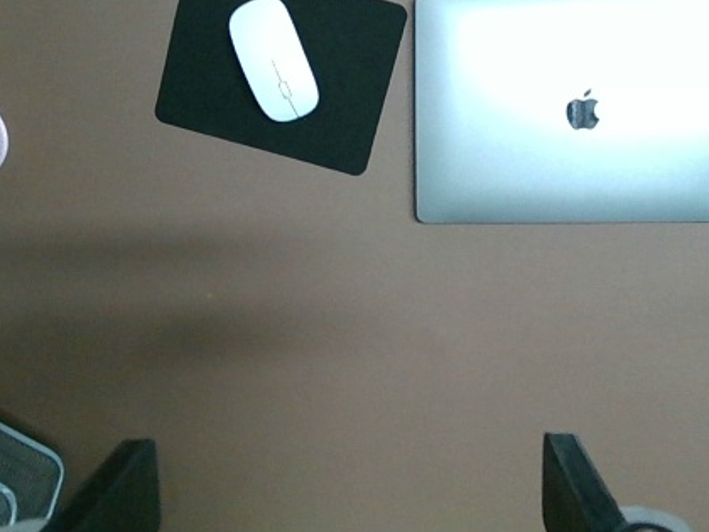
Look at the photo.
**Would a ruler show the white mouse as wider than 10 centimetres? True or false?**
False

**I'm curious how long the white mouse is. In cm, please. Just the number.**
11.0

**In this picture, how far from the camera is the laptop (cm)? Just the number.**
59.7

